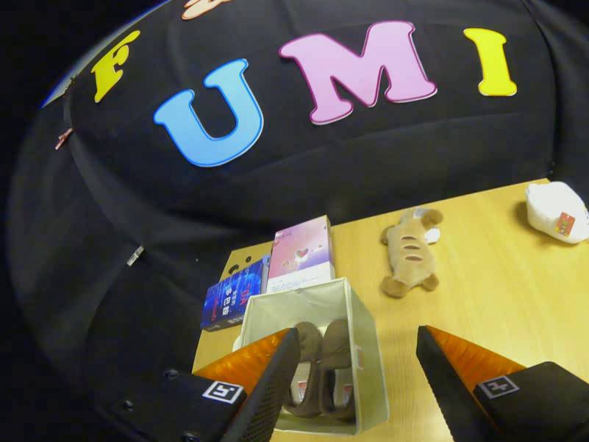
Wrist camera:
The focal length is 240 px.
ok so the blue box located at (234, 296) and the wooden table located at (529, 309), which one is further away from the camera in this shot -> The blue box
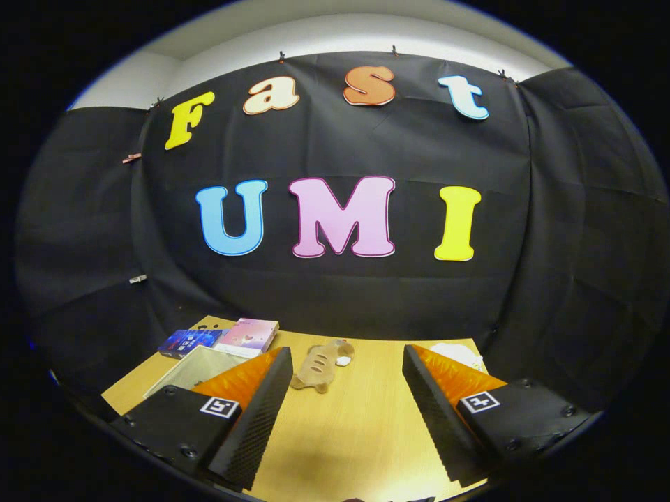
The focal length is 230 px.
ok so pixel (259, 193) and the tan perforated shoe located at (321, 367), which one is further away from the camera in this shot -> Pixel (259, 193)
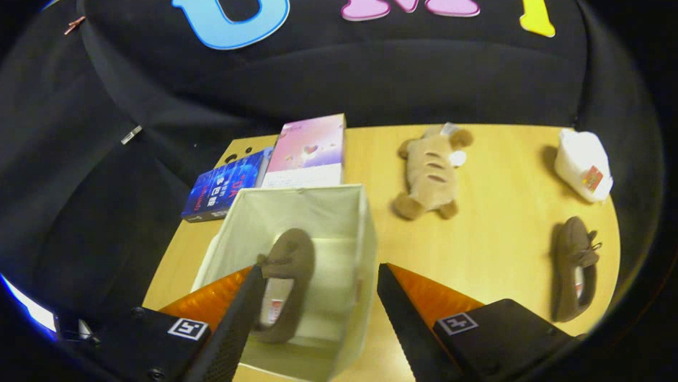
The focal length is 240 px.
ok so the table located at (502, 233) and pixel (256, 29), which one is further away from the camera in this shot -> Pixel (256, 29)
